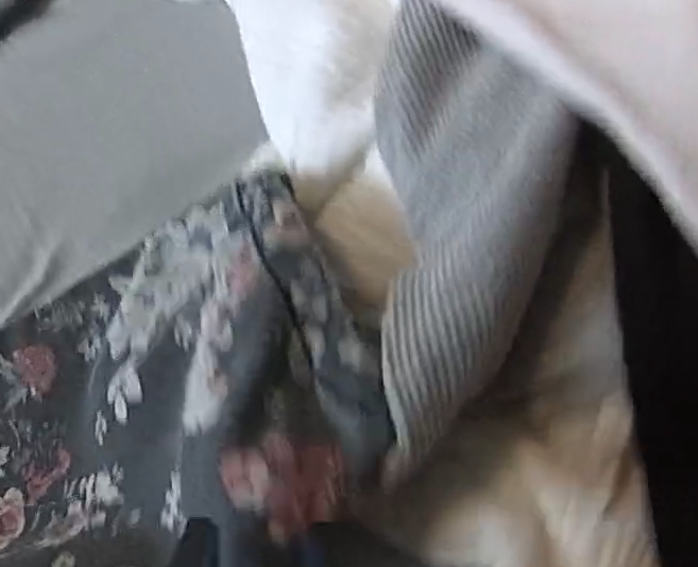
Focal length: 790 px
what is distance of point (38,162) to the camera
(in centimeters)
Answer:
I'd estimate 29.9 cm.
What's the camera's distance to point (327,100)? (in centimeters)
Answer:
23.4 cm.
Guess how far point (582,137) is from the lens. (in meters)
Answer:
Maybe 0.176 m.
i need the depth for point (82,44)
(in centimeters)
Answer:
Estimated at 32.3 cm.
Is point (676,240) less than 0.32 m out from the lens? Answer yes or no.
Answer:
yes
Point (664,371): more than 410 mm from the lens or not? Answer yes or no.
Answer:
no
